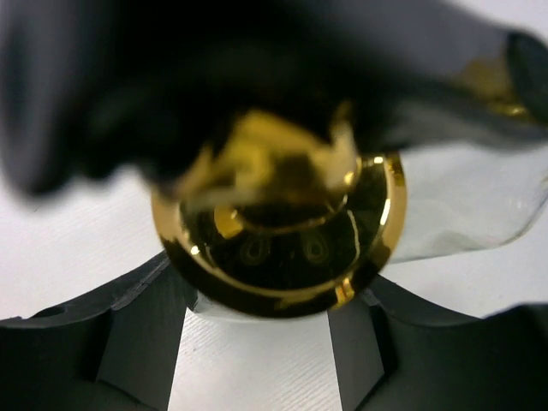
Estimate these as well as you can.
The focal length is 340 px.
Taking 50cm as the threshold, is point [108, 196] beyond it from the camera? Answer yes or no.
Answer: No.
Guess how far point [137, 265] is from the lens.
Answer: 29.2cm.
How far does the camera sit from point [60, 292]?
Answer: 28.4cm.
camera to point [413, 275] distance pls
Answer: 30.0cm.
